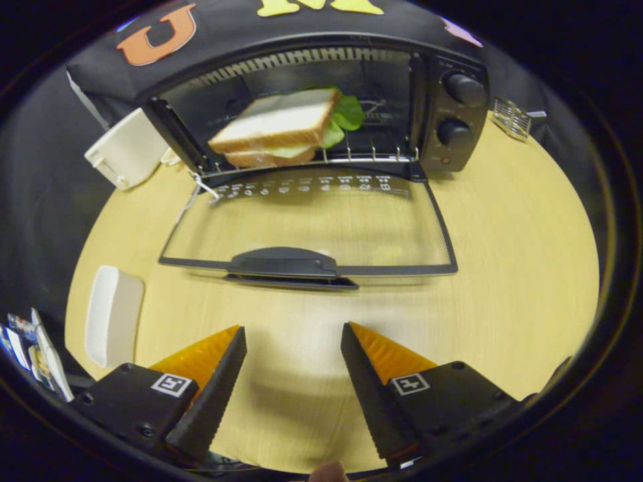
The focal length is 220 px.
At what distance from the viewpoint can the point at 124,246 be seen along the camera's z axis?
0.828 feet

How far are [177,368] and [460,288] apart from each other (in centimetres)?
23.2

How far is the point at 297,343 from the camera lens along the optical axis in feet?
0.54

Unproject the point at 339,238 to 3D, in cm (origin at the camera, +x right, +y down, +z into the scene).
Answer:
(1.8, -0.3, 20.9)

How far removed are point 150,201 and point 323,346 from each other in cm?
39.3

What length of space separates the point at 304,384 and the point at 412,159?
0.917 ft

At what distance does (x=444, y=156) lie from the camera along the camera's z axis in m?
0.20

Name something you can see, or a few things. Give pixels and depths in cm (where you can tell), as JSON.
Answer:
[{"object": "dark handle", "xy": [289, 264], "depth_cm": 16.4}, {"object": "black toaster oven", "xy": [449, 108]}, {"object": "wooden table", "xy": [516, 282]}, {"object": "white plate", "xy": [111, 314]}, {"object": "small wire rack", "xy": [513, 117]}]

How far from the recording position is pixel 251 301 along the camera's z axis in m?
0.19

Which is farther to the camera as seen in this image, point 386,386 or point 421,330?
point 421,330

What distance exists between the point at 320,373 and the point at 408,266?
0.400 ft

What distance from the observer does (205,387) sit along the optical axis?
0.06m

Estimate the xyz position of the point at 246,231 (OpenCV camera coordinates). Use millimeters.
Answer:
(-82, -12, 225)

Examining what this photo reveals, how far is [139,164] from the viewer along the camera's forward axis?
0.29 meters

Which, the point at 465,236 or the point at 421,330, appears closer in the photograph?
the point at 421,330

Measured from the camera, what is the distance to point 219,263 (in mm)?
173

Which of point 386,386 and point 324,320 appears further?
point 324,320

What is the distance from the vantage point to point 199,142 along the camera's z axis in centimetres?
20.7
